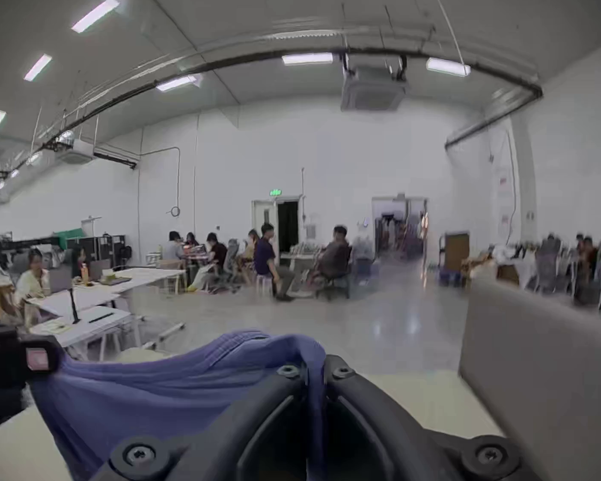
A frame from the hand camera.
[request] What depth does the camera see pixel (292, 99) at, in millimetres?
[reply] 6745 millimetres.
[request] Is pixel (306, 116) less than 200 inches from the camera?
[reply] No.
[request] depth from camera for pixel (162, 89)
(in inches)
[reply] 201.8 inches.
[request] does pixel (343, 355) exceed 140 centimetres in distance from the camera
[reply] Yes.
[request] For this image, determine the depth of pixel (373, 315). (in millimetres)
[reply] 3365 millimetres.
